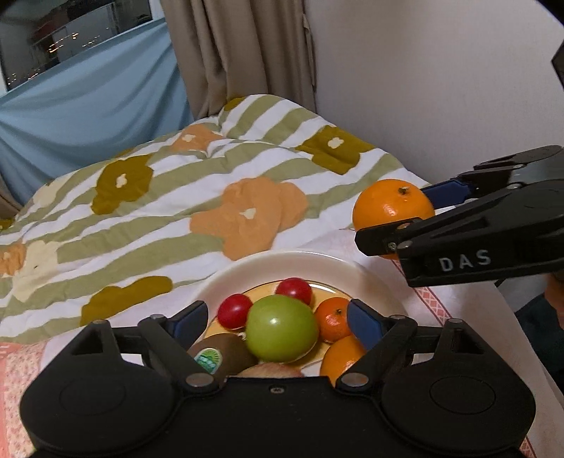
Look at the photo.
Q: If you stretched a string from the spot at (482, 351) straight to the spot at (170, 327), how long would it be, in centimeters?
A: 12.5
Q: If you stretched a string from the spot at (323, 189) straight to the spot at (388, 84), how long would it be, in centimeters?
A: 54.5
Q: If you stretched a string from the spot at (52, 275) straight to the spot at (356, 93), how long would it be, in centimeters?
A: 127.8
